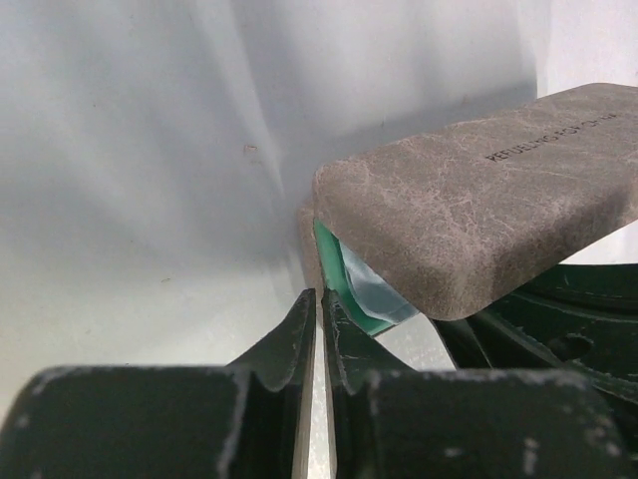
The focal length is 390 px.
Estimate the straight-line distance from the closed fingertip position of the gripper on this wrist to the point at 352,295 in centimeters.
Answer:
1.5

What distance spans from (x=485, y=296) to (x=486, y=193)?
0.095ft

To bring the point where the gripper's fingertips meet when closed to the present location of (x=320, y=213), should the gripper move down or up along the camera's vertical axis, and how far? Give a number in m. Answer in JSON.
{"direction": "up", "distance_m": 0.027}

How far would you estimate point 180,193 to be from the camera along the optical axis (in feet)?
0.41

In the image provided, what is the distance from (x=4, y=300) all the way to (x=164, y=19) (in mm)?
92

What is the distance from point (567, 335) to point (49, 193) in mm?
145

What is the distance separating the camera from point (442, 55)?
0.535ft

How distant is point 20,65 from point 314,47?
0.280ft

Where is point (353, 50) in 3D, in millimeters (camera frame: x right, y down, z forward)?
(11, -70, 142)

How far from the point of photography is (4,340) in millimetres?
111

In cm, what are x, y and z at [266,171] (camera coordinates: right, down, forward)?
(-2.0, -2.5, 13.8)

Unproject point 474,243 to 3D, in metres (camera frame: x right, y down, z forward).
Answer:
(0.033, 0.000, 0.085)

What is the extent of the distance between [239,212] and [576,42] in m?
0.20

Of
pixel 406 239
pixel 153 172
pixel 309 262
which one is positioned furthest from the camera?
pixel 309 262

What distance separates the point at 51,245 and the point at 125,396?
99mm

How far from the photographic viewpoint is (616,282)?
10.7 cm

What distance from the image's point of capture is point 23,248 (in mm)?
108

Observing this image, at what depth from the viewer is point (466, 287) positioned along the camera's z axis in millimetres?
83

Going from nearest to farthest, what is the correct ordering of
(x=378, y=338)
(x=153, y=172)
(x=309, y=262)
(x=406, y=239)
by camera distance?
(x=406, y=239) → (x=153, y=172) → (x=309, y=262) → (x=378, y=338)

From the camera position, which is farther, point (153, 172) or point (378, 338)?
point (378, 338)

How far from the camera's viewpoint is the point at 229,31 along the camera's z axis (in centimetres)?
11.9

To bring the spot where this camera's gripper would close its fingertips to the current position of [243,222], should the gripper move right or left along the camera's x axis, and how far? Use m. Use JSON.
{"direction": "left", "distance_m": 0.026}

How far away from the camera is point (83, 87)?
10.5 cm

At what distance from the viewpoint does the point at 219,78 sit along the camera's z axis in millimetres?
122

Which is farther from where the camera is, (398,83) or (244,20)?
(398,83)

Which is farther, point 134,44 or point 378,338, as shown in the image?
point 378,338

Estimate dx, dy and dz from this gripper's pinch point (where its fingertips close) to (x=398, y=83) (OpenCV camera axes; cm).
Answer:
(3.2, -8.1, 0.6)
